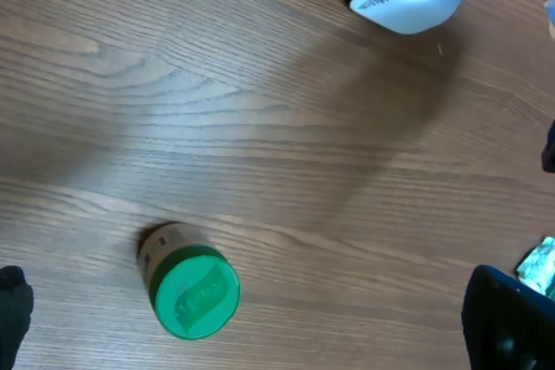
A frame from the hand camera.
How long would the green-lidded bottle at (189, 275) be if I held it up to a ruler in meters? 0.095
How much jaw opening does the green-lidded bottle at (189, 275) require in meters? 0.061
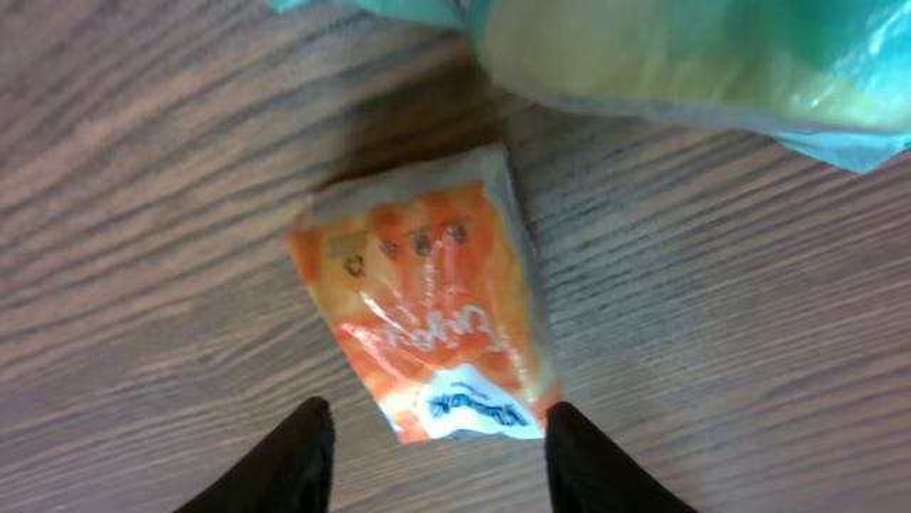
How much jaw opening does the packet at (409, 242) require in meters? 0.050
